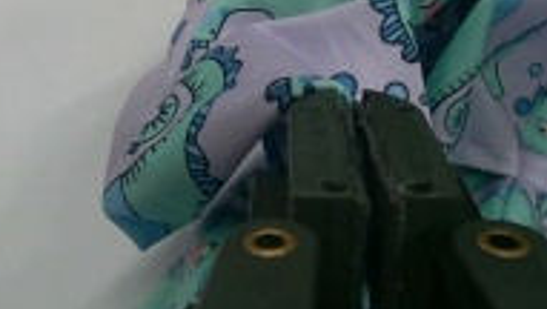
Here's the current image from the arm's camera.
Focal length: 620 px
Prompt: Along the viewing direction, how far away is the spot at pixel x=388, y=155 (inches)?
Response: Close to 3.3 inches.

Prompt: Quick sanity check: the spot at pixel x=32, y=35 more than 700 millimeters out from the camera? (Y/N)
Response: N

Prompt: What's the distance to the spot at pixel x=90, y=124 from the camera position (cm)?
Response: The depth is 26.8 centimeters.

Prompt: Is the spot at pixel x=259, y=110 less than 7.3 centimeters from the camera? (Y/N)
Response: N

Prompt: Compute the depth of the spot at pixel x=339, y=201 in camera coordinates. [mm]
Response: The spot at pixel x=339, y=201 sits about 76 millimeters away.

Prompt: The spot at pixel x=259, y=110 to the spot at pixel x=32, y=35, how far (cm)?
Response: approx 19.8 centimeters

